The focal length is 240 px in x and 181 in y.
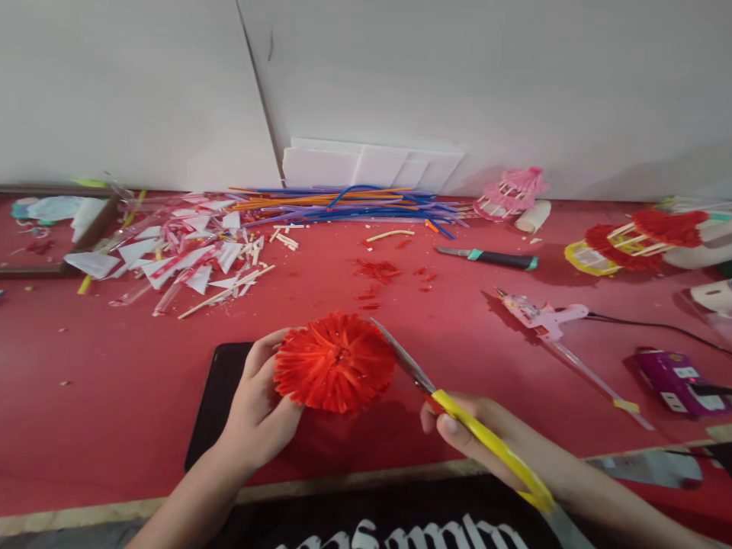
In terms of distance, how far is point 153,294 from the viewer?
33.5 cm

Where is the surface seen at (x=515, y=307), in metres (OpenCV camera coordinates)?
(0.230, 0.068, 0.375)

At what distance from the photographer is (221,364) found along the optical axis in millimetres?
294

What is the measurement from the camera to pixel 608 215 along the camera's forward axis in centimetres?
57.7

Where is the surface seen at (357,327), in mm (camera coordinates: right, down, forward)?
(-8, 68, 232)

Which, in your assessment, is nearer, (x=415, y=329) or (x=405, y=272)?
(x=415, y=329)

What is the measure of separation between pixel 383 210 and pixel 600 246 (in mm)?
384

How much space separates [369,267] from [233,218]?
26.6 cm

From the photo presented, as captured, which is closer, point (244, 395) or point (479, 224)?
point (244, 395)

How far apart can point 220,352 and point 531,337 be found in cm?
44.0

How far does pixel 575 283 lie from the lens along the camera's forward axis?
17.67 inches

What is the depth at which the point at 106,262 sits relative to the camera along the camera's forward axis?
355 millimetres

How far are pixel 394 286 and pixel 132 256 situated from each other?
0.404 meters

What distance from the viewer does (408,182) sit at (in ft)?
1.557

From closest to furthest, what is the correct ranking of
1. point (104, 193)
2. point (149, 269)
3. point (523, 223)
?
1. point (149, 269)
2. point (104, 193)
3. point (523, 223)

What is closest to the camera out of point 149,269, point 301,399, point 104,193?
point 301,399

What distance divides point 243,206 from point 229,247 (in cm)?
10.9

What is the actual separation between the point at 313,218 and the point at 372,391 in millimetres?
375

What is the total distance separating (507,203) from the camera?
0.459m

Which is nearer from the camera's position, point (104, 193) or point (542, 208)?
point (104, 193)

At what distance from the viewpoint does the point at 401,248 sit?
17.28 inches

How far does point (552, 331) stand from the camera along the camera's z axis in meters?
0.358

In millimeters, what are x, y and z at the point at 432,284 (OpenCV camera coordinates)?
(111, 21, 404)
